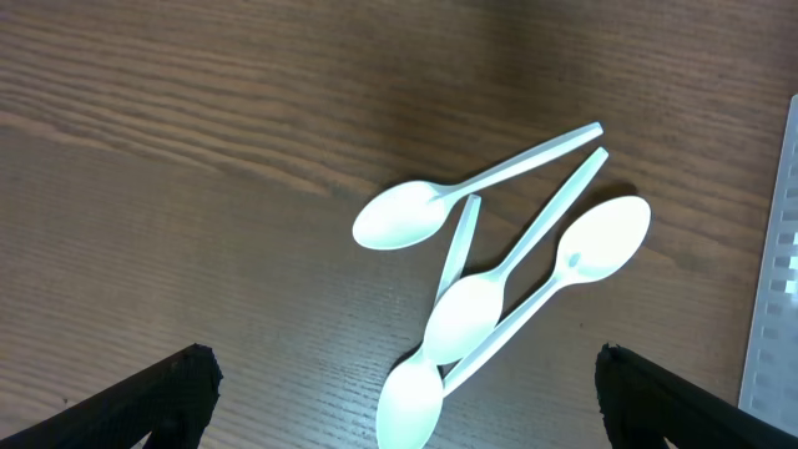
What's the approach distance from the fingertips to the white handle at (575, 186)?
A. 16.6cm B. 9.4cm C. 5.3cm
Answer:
A
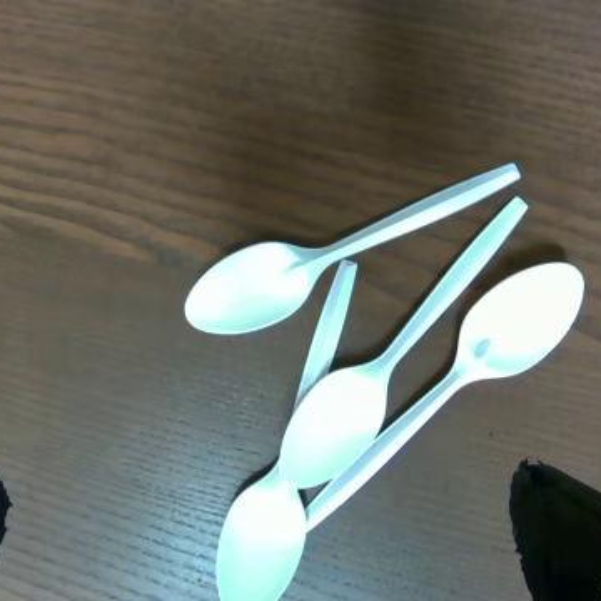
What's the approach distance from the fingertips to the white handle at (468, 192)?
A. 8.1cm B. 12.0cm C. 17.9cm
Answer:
C
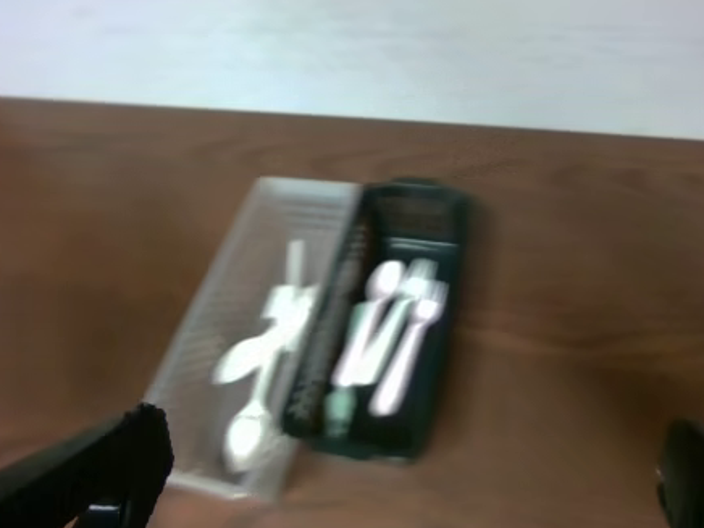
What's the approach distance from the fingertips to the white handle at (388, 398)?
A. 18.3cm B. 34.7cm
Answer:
B
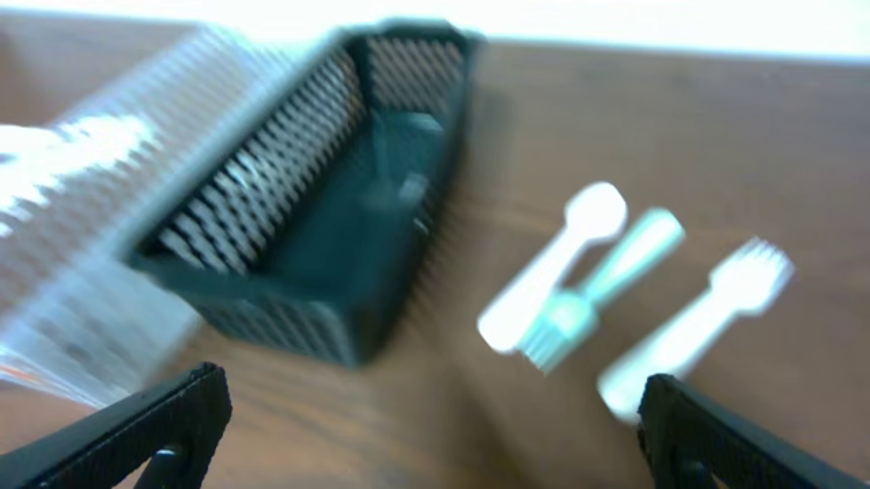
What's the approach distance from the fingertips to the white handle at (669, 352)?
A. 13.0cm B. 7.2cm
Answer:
A
